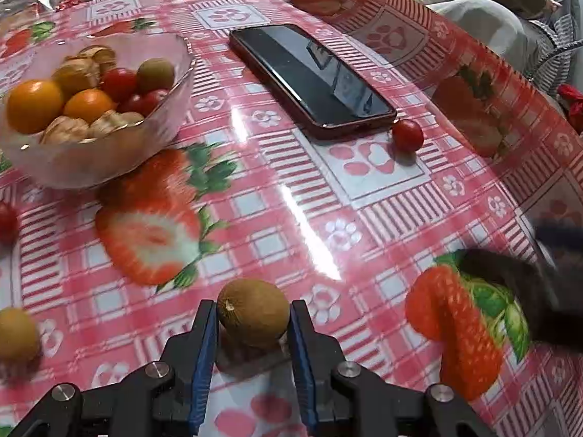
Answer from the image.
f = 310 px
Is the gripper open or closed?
Closed on a small round object
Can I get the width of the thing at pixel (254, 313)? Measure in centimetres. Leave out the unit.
2.4
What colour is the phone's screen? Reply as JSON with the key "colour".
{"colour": "black"}
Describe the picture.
A gripper holds a small round brown item over a strawberry-patterned tablecloth, with a bowl of mixed fruit and nuts and a phone nearby.
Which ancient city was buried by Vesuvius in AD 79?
Pompeii
